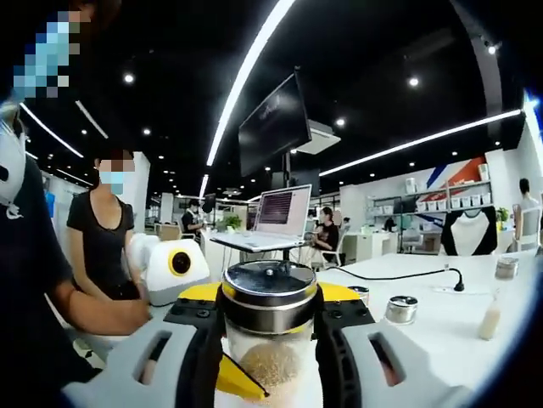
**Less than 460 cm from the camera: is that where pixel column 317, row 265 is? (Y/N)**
Y.

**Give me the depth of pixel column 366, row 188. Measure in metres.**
5.143 m.

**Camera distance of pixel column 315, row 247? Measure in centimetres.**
238.6 cm.

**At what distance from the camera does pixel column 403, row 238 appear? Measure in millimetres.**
3053 mm.

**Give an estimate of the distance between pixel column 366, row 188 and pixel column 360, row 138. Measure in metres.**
2.138 m.

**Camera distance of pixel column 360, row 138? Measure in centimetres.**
354.8 cm.

